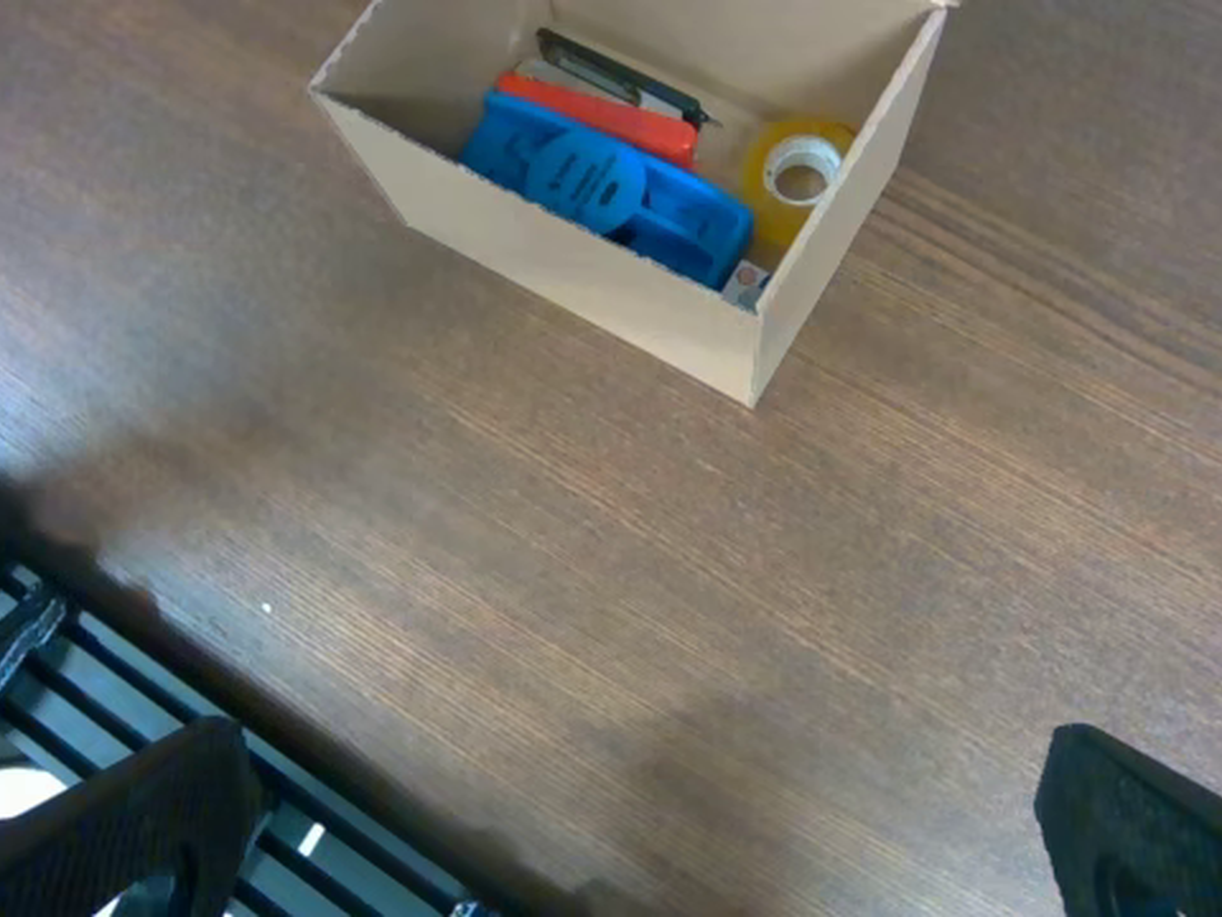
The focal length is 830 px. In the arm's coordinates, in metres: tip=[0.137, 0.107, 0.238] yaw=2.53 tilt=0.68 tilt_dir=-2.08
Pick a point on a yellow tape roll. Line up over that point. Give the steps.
Yellow tape roll: at (795, 154)
Where the gripper would land: (705, 689)
Offset right in the picture: about 0.044 m
Offset up in the picture: about 0.235 m
Picture right, in the arm's axes = (cos(yaw), sin(yaw)) = (cos(2.53), sin(2.53)) = (-0.819, 0.574)
Picture up, in the arm's axes = (-sin(yaw), cos(yaw)) = (-0.574, -0.819)
Move = offset right * picture right + offset up * picture up = 0.044 * (-0.819, 0.574) + 0.235 * (-0.574, -0.819) = (-0.171, -0.167) m
New position = tip + move = (0.137, 0.107) + (-0.171, -0.167) = (-0.034, -0.060) m
Distance to move = sqrt((-0.171)^2 + (-0.167)^2) = 0.239 m
Lined up before moving (within 0.02 m)? 0.239 >= 0.02, so no
